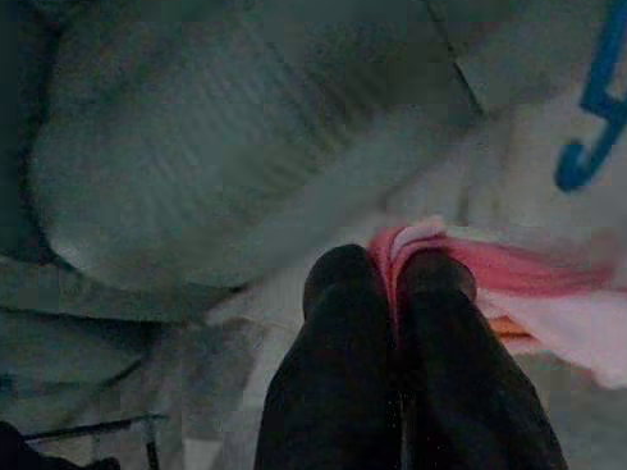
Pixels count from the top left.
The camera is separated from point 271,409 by 6 cm.
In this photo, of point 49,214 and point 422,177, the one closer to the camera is point 49,214.
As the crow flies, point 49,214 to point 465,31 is 53 cm.
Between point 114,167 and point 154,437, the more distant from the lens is point 154,437.
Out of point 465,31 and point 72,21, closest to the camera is point 465,31.
